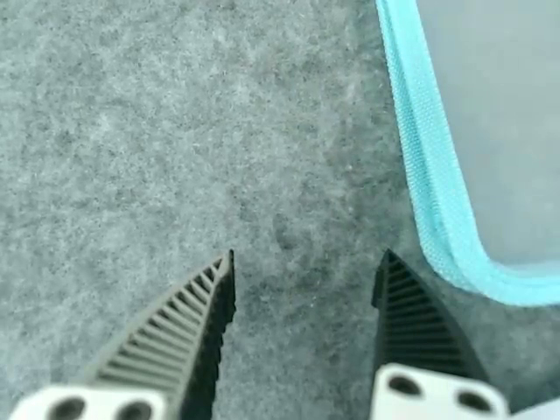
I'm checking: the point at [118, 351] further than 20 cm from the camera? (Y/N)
N
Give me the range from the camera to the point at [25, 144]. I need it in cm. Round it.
roughly 17 cm
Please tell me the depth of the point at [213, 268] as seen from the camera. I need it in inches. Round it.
roughly 5 in
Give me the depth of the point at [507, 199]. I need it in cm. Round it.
roughly 15 cm
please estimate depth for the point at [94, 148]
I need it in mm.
roughly 164 mm
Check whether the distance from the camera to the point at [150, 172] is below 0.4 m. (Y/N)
Y
